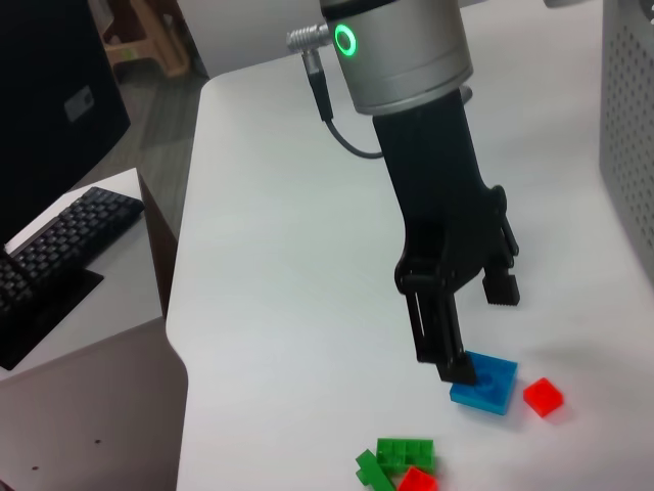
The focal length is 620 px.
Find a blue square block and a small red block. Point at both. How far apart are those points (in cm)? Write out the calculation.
Blue square block: at (488, 394), depth: about 35.7 cm
Small red block: at (542, 394), depth: about 35.1 cm
Difference across the image: about 2.8 cm
Depth difference = 35.7 - 35.1 = 0.6 cm
Straight-line distance = sqrt(difference across the image^2 + depth difference^2) = sqrt(2.8^2 + 0.6^2) = 2.9 cm
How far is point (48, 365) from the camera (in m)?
0.77
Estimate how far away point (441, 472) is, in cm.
34.1
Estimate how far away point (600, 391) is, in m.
0.35
